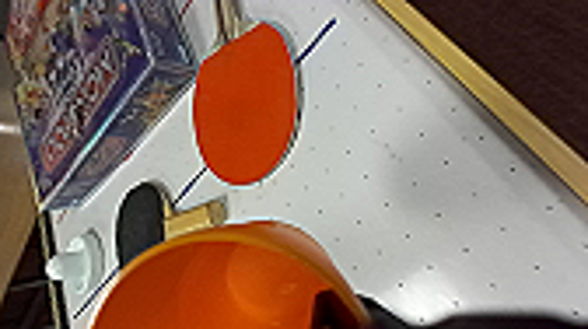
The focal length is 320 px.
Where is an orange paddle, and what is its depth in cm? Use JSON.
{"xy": [246, 106], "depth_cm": 31.9}
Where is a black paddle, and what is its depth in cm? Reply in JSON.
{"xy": [141, 218], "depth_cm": 43.7}
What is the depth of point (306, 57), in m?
0.28
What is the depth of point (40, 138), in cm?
55.4
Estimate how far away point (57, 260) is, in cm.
51.3
